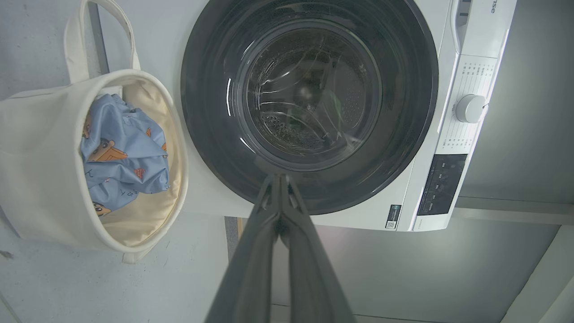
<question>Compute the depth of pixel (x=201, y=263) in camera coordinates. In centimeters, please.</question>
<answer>Pixel (x=201, y=263) has a depth from the camera of 109.5 centimeters.</answer>
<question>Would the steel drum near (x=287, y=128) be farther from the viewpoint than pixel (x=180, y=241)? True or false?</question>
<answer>false</answer>
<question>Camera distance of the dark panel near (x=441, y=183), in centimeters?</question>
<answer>The dark panel near (x=441, y=183) lies at roughly 49.0 centimeters from the camera.</answer>
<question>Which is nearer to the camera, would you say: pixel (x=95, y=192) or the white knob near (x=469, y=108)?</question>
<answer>Of pixel (x=95, y=192) and the white knob near (x=469, y=108), the one in front from the camera's view is pixel (x=95, y=192).</answer>
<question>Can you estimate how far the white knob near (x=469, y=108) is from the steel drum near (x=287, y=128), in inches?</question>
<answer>The actual distance between the steel drum near (x=287, y=128) and the white knob near (x=469, y=108) is close to 14.1 inches.</answer>
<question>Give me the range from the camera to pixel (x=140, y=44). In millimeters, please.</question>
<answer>Measured from the camera, pixel (x=140, y=44) is 453 millimeters away.</answer>
